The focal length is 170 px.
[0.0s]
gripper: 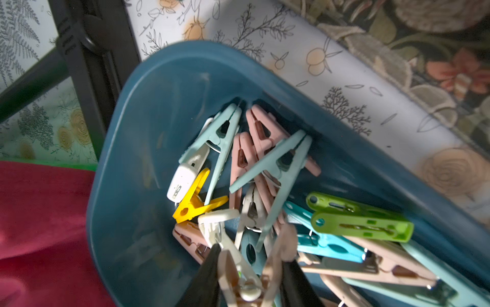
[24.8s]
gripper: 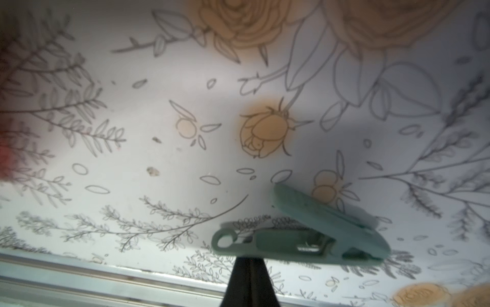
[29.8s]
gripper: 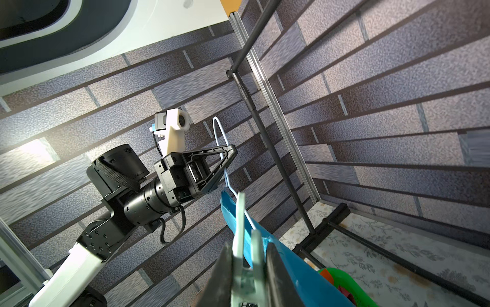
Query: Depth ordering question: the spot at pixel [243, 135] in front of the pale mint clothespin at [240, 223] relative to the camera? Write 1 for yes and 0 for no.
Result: 0
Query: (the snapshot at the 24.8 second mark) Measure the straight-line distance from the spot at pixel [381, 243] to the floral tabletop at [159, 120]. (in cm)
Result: 11.3 cm
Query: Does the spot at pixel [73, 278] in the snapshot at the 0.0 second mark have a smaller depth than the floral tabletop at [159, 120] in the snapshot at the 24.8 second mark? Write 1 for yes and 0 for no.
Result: 0
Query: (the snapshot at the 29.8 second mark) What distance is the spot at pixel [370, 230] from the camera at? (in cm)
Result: 61.4 cm
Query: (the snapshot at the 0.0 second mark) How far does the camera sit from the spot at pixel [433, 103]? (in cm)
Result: 8.8 cm
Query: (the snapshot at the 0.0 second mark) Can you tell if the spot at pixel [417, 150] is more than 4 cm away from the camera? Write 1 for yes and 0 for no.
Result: 1
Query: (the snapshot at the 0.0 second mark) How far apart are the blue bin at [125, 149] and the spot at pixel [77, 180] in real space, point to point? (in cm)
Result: 6.6 cm
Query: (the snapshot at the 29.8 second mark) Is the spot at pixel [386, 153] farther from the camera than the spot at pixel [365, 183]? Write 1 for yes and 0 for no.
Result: 0
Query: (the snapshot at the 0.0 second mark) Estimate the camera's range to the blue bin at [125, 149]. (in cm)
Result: 9.6 cm
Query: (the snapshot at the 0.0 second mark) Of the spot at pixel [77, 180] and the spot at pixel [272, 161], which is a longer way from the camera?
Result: The spot at pixel [77, 180]
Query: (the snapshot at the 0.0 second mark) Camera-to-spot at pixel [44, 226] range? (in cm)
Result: 10.0 cm
